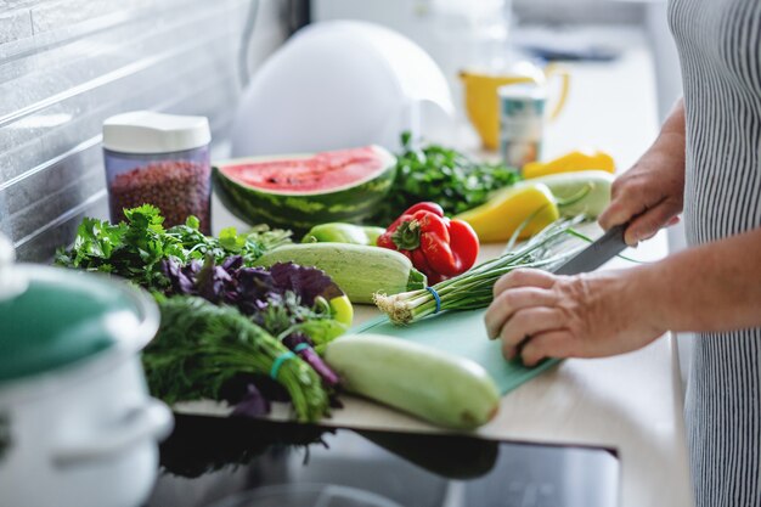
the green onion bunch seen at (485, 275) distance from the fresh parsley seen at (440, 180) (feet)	1.2
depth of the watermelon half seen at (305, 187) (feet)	6.6
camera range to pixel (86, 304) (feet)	4.1
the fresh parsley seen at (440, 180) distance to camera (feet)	6.9
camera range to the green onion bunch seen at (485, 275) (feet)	5.7
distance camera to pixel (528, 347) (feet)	5.1
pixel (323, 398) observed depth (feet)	4.9
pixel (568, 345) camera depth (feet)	5.0
